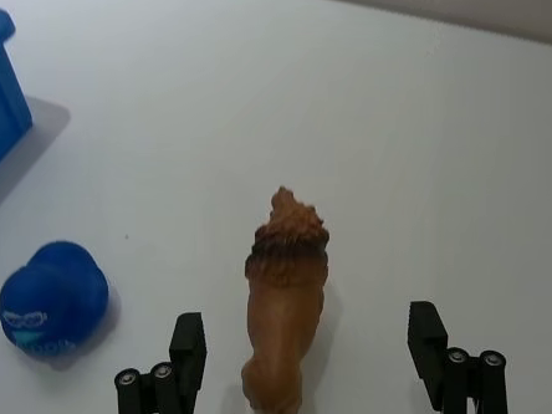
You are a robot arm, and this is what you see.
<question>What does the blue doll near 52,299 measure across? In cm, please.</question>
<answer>4.6 cm</answer>
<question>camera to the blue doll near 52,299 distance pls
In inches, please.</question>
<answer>7.6 in</answer>
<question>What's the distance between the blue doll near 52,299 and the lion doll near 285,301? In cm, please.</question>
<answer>9.3 cm</answer>
